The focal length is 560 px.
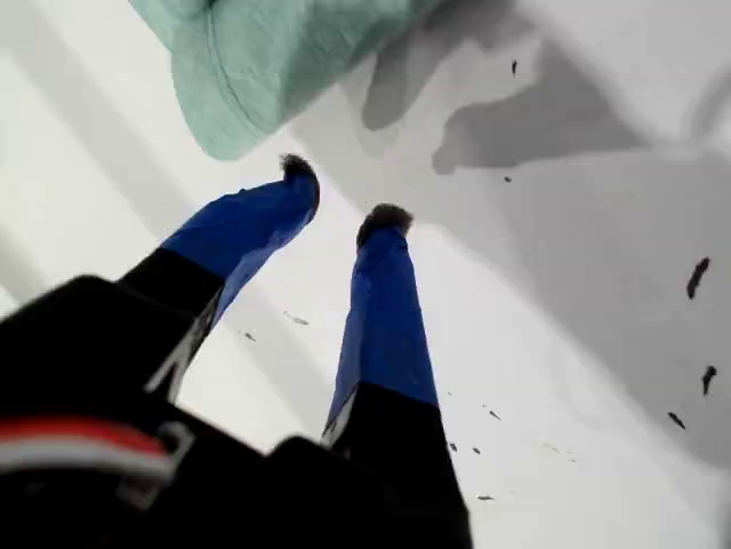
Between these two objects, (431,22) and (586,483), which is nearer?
(431,22)

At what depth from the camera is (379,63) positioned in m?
0.16

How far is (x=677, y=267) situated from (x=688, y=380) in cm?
3.8

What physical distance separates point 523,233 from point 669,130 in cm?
4.5

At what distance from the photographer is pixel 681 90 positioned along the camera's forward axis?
126 millimetres

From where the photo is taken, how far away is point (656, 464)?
0.602ft

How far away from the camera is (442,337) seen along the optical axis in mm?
200

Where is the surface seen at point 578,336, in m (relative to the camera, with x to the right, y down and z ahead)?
(0.066, 0.019, 0.172)

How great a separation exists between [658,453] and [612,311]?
0.06m

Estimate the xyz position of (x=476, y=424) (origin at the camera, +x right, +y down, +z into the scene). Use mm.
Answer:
(44, 58, 217)

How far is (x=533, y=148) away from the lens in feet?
0.49

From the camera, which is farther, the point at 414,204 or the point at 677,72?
the point at 414,204

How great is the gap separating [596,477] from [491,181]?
116mm

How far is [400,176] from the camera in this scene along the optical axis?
0.17m

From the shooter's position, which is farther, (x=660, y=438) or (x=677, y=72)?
(x=660, y=438)

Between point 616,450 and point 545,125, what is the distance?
113mm

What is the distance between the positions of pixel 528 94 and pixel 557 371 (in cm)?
9.0

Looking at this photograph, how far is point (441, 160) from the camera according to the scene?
164mm

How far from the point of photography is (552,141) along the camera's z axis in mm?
145

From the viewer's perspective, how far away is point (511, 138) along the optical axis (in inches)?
5.92

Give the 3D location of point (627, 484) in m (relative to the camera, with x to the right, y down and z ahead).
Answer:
(0.091, 0.072, 0.194)
